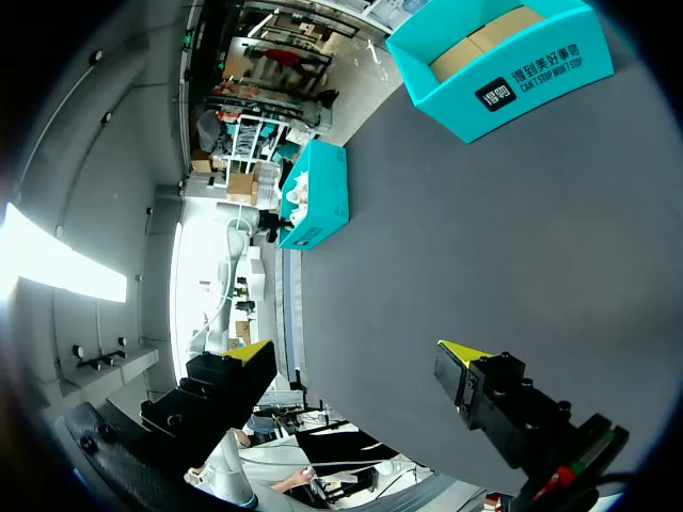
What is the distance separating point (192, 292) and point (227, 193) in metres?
2.74

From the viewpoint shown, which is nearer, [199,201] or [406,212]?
[406,212]

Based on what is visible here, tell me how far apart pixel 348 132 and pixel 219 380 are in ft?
9.61

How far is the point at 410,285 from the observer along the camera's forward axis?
1.492 ft

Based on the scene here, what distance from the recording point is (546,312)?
217mm

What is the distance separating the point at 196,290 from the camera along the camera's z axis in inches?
152.34

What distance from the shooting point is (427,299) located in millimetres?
412

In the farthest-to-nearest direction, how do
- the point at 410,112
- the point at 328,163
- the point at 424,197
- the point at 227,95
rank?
the point at 227,95, the point at 328,163, the point at 410,112, the point at 424,197

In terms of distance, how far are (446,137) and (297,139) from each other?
3.47 meters

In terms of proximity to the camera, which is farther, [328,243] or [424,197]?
[328,243]

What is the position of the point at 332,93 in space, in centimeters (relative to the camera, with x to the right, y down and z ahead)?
(-39.4, -277.5, 289.6)

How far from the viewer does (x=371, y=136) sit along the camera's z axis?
605 mm

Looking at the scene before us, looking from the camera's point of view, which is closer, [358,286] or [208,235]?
[358,286]

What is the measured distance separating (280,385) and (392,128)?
2.87m

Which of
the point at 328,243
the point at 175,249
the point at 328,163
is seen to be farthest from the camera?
the point at 175,249

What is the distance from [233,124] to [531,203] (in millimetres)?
3827

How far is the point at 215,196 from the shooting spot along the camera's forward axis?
4.21 metres

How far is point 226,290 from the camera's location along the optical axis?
31.02 inches

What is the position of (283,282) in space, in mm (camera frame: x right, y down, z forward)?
(-488, 131, 1440)

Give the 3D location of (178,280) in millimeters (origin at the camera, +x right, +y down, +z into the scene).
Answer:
(-3826, 376, 3706)

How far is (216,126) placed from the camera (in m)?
2.42

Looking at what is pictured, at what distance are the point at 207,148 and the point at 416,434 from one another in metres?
4.23

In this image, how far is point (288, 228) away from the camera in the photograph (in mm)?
891
